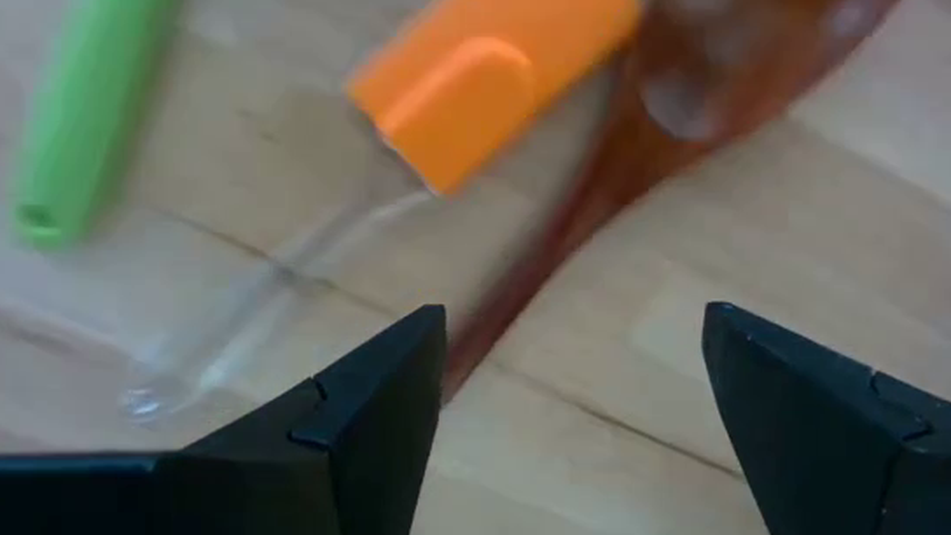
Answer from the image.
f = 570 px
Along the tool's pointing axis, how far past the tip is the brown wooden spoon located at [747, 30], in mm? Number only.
24
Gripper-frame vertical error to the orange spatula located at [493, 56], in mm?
49 up
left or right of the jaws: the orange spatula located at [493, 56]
left
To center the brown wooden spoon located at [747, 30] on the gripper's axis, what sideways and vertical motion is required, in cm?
3.2 right, then 5.4 up
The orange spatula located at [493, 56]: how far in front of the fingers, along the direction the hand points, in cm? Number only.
2.7
